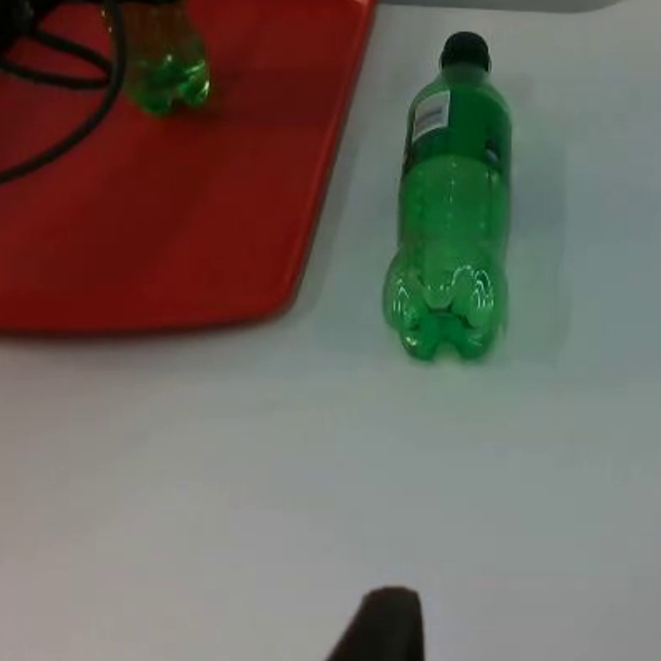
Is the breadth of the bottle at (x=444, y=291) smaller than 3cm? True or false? false
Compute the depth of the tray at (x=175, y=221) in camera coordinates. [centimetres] 58.7cm from the camera.
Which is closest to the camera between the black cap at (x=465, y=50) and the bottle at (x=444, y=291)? Closer: the bottle
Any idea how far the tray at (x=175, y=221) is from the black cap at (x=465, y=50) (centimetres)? It's about 20.1cm.
